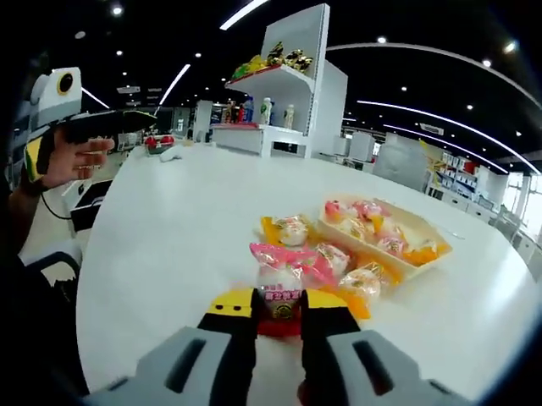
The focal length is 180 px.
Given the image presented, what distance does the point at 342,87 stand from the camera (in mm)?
2893

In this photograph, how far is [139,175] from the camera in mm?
369

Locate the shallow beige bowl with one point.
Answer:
[432, 242]

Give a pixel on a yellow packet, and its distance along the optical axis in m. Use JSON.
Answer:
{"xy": [359, 282], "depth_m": 0.118}

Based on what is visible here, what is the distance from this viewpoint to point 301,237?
0.188 m

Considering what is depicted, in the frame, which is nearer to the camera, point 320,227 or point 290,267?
point 290,267

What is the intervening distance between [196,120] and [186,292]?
759.8 centimetres

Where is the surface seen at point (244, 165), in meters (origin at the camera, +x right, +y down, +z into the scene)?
(-0.124, -0.140, 0.630)

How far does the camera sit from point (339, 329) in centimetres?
6.0

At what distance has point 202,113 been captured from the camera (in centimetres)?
614.5

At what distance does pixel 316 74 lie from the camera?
35.77 inches

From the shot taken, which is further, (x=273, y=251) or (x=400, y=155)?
(x=400, y=155)

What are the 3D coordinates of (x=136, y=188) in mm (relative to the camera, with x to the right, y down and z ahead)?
(-298, -33, 288)

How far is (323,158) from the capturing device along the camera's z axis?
2884 mm

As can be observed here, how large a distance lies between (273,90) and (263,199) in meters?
1.119

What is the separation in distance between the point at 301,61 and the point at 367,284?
48.34 inches

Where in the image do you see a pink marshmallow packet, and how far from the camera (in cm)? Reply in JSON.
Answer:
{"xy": [278, 275], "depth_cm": 10.3}

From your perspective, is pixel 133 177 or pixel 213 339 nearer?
pixel 213 339

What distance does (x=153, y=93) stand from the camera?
14.080ft

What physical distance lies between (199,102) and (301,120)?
680.1 cm

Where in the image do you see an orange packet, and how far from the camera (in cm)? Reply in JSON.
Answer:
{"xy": [286, 230], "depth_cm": 18.5}
